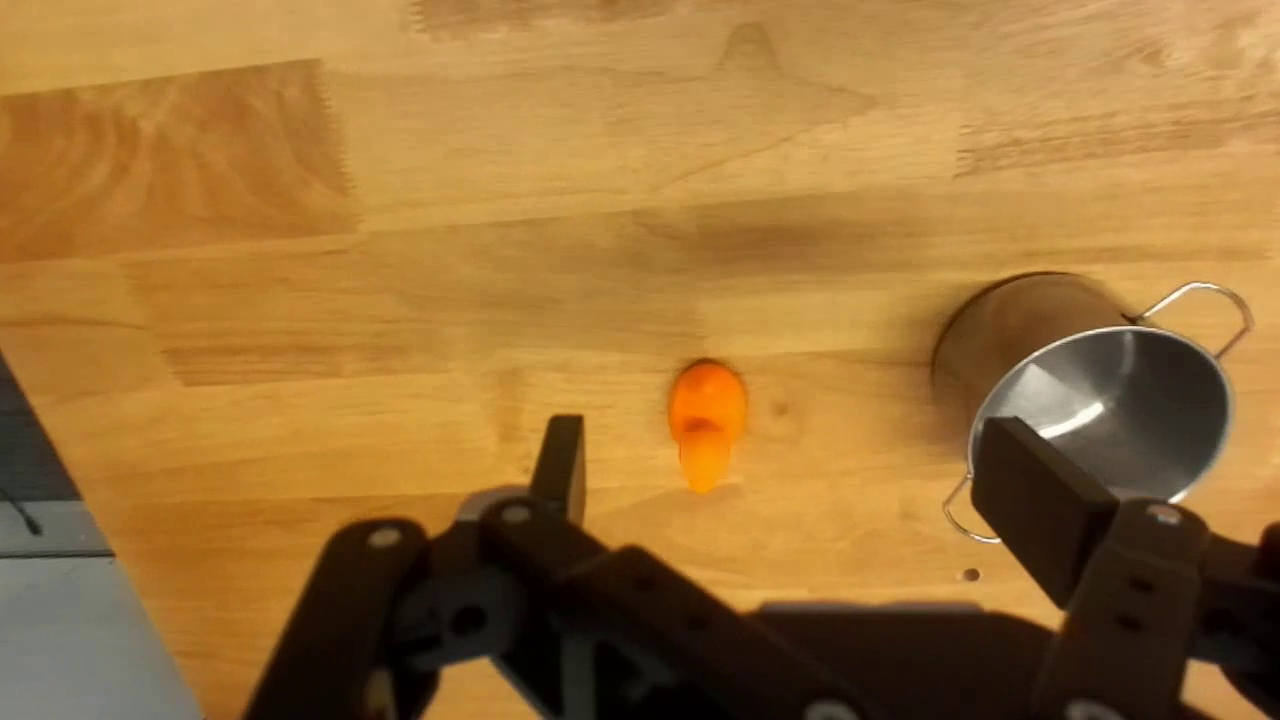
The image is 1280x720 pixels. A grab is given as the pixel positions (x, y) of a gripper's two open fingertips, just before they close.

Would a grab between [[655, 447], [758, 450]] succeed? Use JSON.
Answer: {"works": true}

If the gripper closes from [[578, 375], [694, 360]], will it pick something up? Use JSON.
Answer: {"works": false, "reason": "misses"}

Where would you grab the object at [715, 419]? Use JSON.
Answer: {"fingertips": [[663, 386], [739, 465]]}

